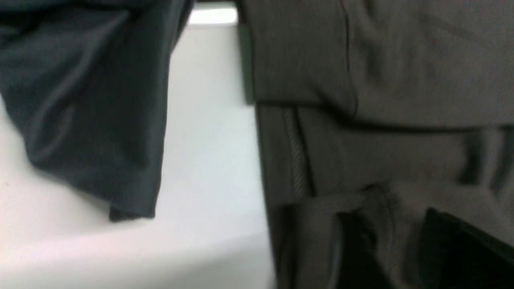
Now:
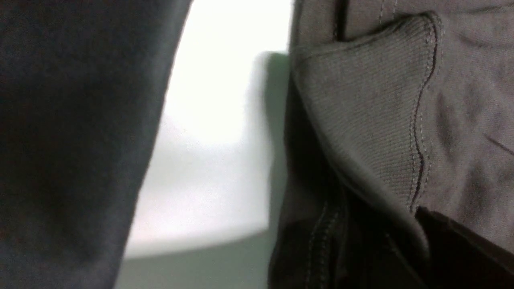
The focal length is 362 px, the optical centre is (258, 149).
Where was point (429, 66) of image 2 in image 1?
[345, 41]
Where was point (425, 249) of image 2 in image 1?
on the gripper
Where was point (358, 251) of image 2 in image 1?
on the gripper
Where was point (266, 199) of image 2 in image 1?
[252, 145]
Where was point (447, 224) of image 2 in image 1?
on the gripper
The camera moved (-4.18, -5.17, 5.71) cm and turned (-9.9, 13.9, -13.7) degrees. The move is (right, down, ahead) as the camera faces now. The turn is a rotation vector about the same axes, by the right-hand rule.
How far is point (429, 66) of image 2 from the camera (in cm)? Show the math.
Match in image 1: (345, 41)
Lens distortion: small
With the camera's turn undone = (345, 41) rotated by (9.9, -13.9, 13.7) degrees = (290, -11)
Parallax in x = 290 − 429 = -139 px
Pixels from centre = 290 − 258 = 32 px
Depth = (focal length × move right − pixels from centre × move ahead) / parallax = (362 × (-4.18) − 32 × 5.71) / (-139) = (-1513.16 − 182.72) / (-139) = -1695.88 / (-139) = 12.2 cm
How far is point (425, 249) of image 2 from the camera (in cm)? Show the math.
Match in image 1: it moves with the camera, so can't triangulate
Depth ≈ 10.2 cm
